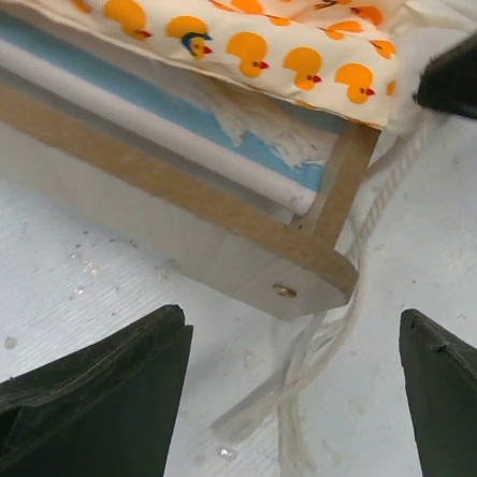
- Which side of the fingers is the mattress near (76, 67) on, and how far over, in inches?
- 3.8 inches to the left
- Forward gap along the tool axis between gripper tips and the mattress near (76, 67), in inches?
- 4.3 inches
